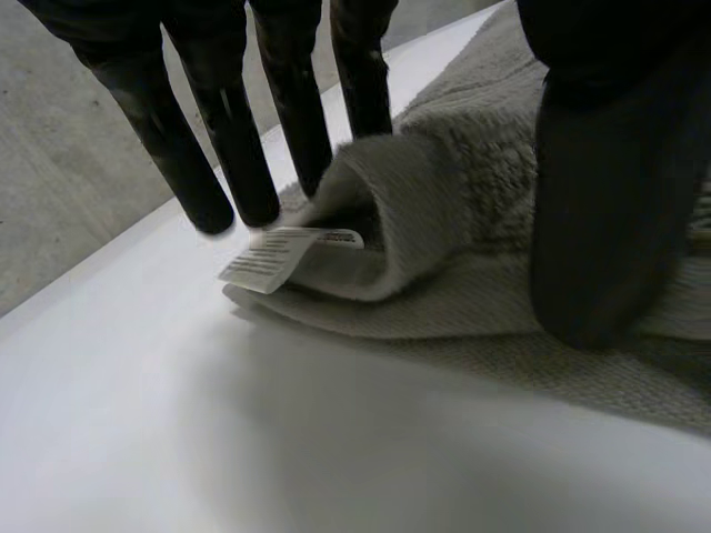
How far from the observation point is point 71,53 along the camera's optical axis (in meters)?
0.543

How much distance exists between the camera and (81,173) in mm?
556

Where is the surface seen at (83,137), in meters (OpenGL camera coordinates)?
(-0.351, 0.172, -0.556)

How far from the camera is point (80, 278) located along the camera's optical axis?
18.47 inches

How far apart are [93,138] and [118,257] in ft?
0.675

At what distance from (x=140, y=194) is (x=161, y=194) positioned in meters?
0.029

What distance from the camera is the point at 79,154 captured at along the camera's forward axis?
55.4 centimetres

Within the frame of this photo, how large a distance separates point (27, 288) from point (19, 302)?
19mm

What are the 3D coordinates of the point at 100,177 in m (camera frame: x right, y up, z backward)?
(-0.338, 0.123, -0.571)

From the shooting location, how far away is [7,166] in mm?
506

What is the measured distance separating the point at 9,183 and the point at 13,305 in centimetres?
14.4

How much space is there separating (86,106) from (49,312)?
0.979 feet

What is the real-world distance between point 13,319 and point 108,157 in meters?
0.237

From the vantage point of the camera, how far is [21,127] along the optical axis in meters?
0.513

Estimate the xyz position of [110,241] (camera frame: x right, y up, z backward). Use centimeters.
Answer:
(-32.6, 3.8, -57.5)

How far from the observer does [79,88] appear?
0.550 meters

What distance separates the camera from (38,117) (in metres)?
0.523

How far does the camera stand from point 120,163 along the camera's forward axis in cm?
58.7
